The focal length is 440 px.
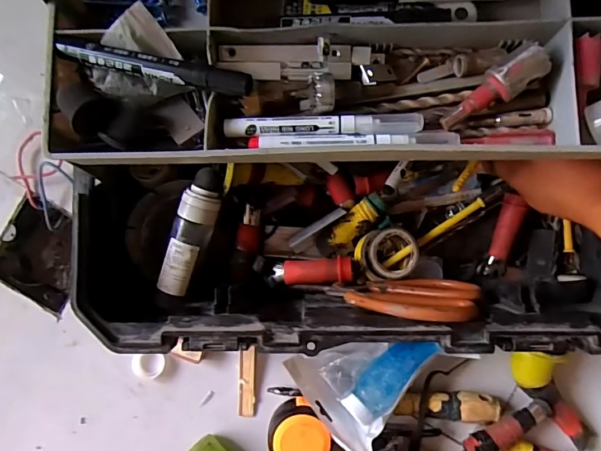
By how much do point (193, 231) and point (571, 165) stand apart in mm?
310

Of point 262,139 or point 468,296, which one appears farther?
point 468,296

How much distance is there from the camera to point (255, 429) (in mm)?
470

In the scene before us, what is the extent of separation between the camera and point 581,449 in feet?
1.438

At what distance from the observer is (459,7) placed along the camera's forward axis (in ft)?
0.952

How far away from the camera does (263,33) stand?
0.919ft

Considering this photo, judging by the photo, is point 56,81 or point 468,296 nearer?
point 56,81

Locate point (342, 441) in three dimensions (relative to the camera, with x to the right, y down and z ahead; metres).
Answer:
(0.039, 0.201, 0.410)

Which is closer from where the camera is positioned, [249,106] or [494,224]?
[249,106]

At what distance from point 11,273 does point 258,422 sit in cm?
33.8

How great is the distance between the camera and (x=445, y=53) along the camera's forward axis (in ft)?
0.964

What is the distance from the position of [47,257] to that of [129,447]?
0.241 m

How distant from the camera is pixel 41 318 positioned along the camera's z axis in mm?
486

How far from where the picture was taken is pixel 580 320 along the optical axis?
33.7 cm

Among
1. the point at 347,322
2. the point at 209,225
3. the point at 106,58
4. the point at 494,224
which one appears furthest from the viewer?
the point at 494,224

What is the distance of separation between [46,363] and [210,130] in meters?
0.378

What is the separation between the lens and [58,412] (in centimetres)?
48.6

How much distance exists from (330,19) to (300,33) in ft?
0.070

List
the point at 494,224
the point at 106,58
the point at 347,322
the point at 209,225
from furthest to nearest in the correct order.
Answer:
the point at 494,224 → the point at 209,225 → the point at 347,322 → the point at 106,58

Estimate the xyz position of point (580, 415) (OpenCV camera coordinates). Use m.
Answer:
(0.289, 0.196, 0.455)

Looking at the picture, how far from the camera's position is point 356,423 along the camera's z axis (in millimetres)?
426

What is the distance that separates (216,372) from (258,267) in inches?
5.49

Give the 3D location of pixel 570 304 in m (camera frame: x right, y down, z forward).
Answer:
(0.254, 0.074, 0.414)
